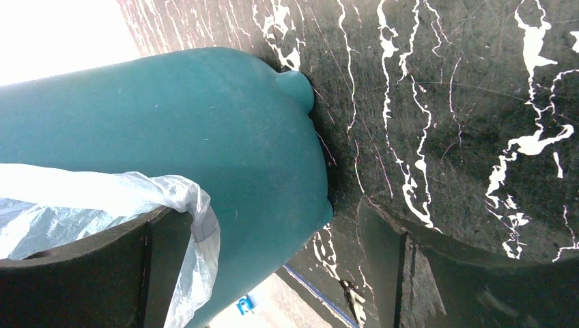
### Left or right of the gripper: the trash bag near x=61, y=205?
left

